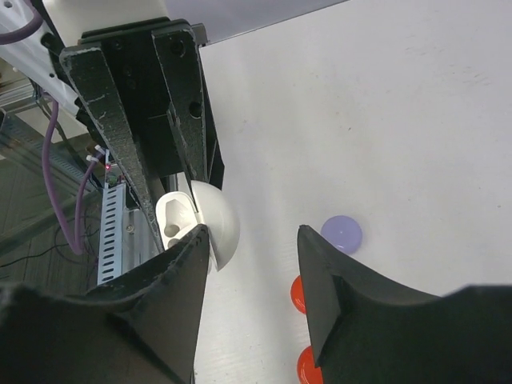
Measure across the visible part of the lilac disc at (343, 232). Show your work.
True size ≈ 4.8 cm
Endpoints: (328, 219), (359, 246)
Apparent size = sqrt((359 - 328)^2 + (246 - 219)^2) = 41 px
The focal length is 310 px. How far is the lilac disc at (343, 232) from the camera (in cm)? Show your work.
Depth = focal length * true size / apparent size = 310 * 4.8 / 41 = 36.3 cm
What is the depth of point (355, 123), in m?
0.46
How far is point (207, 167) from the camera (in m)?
0.19
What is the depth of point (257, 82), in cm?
54.2
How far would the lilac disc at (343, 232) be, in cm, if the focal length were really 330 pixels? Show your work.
Depth = focal length * true size / apparent size = 330 * 4.8 / 41 = 38.6 cm
